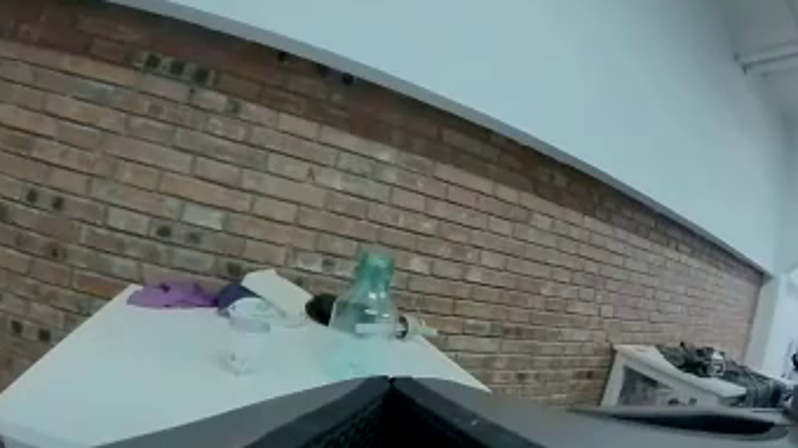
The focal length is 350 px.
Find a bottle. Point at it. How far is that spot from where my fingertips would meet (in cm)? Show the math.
Where the fingertips would meet: pixel (407, 369), depth ≈ 11.0 cm
Bottle: pixel (364, 317), depth ≈ 61.5 cm
Forward = object depth − fingertip depth = 61.5 − 11.0 = 50.5 cm
Right of the fingertips ≈ -4.1 cm
Down from the fingertips ≈ 14.5 cm
Distance = √(forward² + right² + down²) = √(50.5² + (-4.1)² + 14.5²) = 52.7 cm
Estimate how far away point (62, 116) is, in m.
0.689
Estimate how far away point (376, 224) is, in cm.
100.0
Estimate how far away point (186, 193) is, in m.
0.815
